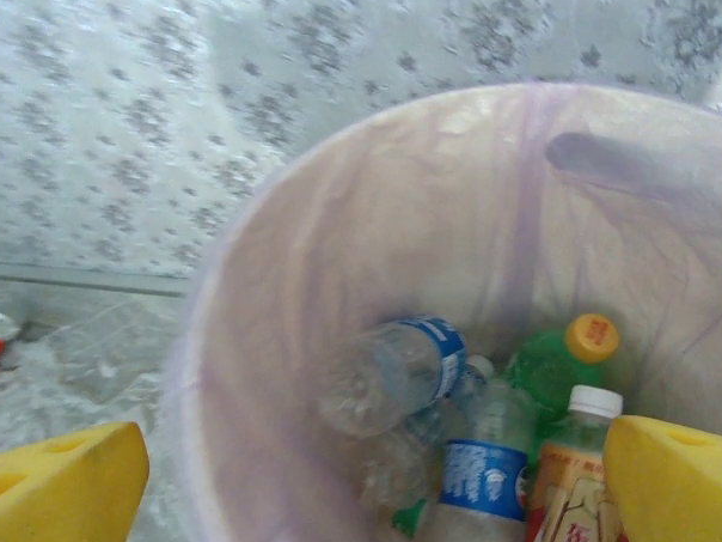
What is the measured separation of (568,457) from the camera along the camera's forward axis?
279mm

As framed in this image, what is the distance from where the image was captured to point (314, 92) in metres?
0.35

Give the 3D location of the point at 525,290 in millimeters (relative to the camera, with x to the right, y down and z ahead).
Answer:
(124, 14, 349)

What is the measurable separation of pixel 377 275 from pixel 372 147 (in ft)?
0.32

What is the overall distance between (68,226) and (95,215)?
0.06 meters

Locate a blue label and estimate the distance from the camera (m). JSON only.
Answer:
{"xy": [448, 348], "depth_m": 0.337}

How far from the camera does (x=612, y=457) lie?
0.298 ft

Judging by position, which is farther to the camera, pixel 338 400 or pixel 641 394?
pixel 641 394

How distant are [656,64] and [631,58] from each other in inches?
0.62

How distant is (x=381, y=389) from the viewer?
0.932ft

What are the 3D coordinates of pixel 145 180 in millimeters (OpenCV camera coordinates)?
(-217, -91, 470)

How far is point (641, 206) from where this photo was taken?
0.25 meters

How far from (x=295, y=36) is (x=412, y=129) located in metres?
0.13

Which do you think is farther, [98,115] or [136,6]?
[98,115]

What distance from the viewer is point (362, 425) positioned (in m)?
0.28

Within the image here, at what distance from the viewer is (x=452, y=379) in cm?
33.9

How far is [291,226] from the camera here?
9.17 inches

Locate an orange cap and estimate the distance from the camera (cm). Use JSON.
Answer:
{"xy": [593, 336], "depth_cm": 29.5}
